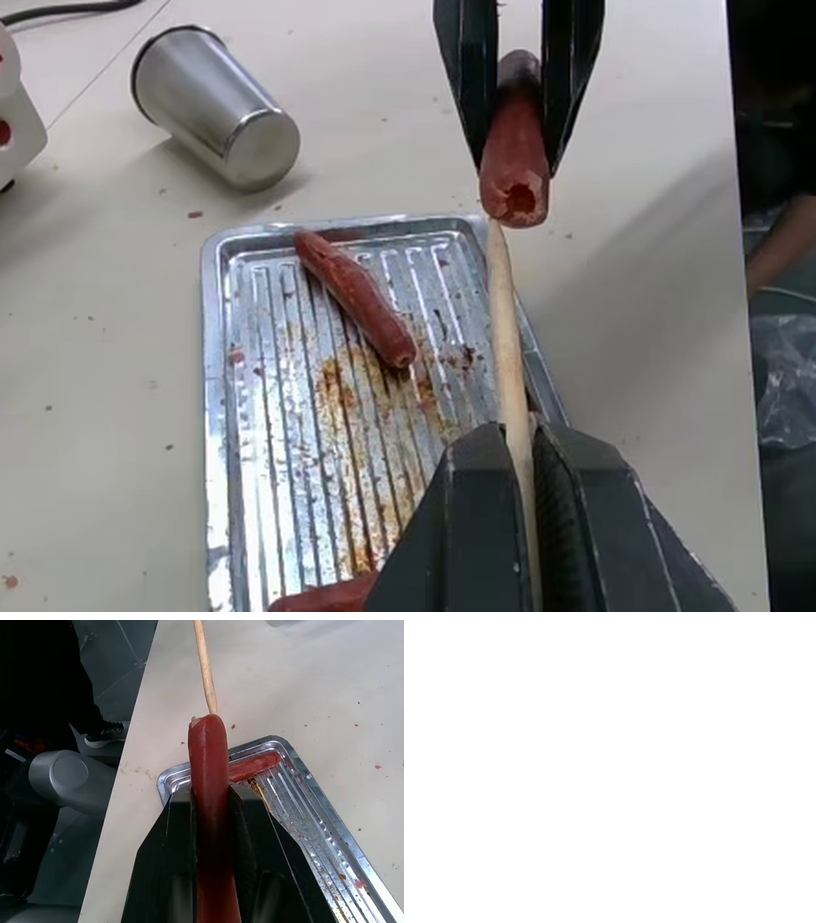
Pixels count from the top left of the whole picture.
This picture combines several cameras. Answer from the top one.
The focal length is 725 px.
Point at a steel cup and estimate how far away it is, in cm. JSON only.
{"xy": [213, 109], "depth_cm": 35.7}
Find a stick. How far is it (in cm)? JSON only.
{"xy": [505, 336], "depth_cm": 12.1}
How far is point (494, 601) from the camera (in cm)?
6.2
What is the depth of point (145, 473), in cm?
27.6
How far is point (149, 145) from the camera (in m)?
0.417
